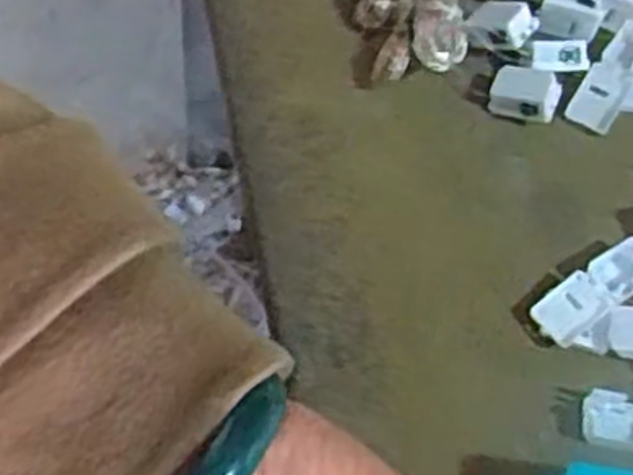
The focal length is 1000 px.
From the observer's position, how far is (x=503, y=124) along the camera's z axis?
41.9 centimetres

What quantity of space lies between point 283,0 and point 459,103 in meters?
0.09

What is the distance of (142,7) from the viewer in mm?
1306

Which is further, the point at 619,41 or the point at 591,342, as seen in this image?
the point at 619,41

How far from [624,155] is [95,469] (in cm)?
27.1

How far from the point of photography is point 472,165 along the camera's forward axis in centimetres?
41.0

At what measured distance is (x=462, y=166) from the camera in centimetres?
40.9

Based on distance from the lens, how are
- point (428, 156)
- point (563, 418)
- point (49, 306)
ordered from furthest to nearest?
point (428, 156)
point (563, 418)
point (49, 306)

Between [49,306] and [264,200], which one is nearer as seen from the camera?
[49,306]

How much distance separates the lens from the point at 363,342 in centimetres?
37.4

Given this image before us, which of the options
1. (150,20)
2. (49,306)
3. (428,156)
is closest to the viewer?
(49,306)

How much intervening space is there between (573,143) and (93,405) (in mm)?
252

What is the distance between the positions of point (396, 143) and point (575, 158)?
7.5cm

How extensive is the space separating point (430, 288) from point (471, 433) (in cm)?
5.8

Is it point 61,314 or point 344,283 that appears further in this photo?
point 344,283

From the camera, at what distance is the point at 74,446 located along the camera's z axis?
0.24 m

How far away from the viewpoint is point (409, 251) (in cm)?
39.3

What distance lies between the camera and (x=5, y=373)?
9.72 inches

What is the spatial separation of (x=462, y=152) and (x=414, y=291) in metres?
0.07

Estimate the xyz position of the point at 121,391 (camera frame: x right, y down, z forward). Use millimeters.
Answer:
(-48, 37, 245)

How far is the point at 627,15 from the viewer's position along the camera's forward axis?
43.7 centimetres

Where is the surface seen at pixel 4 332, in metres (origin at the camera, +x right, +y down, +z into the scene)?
(-0.077, 0.023, 0.246)

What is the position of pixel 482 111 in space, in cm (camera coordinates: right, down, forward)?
(6.9, -5.3, 42.1)
